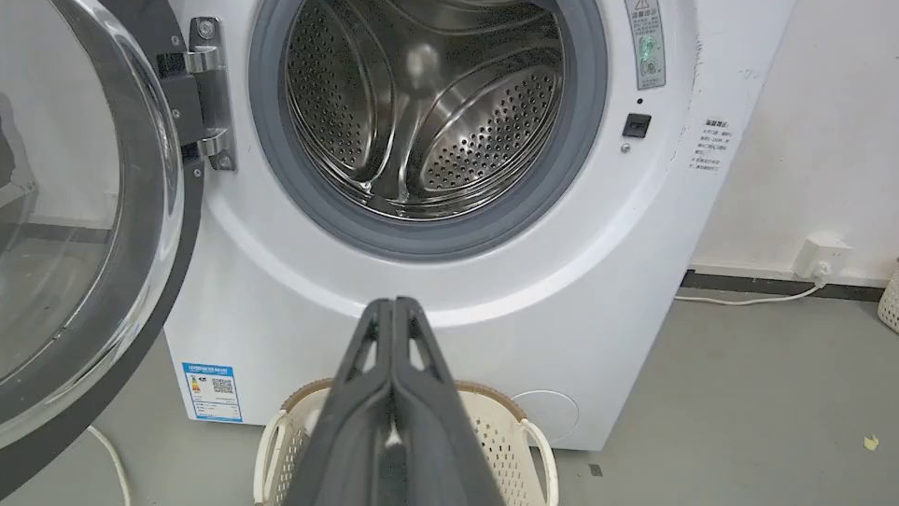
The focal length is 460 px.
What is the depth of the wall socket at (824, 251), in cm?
107.6
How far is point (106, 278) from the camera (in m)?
0.35
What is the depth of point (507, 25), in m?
0.64
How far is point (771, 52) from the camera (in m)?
0.38
